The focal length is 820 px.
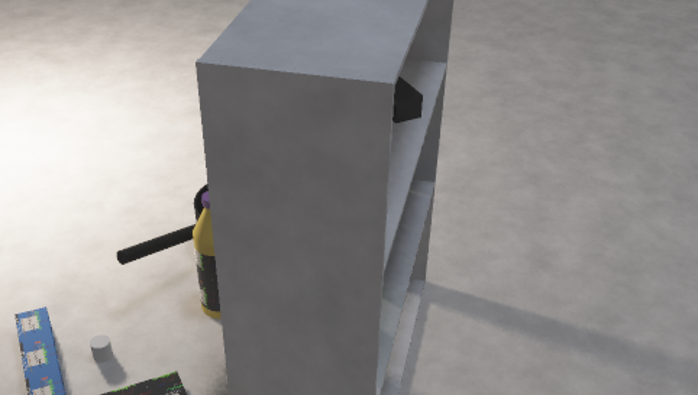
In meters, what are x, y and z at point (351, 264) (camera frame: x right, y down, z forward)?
(0.002, 0.060, 0.740)

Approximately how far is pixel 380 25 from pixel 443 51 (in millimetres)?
401

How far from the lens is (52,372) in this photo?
1.102 metres

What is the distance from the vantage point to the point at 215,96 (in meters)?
0.675

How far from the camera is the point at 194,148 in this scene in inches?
66.57

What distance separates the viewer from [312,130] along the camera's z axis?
2.207 feet

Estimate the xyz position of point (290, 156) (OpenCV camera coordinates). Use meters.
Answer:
(-0.050, -0.034, 0.691)

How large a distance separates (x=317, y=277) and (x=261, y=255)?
0.185 ft

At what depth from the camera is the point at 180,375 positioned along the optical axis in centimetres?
115.5

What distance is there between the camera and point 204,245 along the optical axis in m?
1.180

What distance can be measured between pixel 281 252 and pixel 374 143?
0.151 meters

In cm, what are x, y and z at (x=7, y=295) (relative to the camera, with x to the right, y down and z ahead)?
(-55.1, 15.8, 129.2)

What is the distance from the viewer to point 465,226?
147.8cm

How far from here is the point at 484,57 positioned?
6.850ft

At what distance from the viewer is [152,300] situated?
1291mm
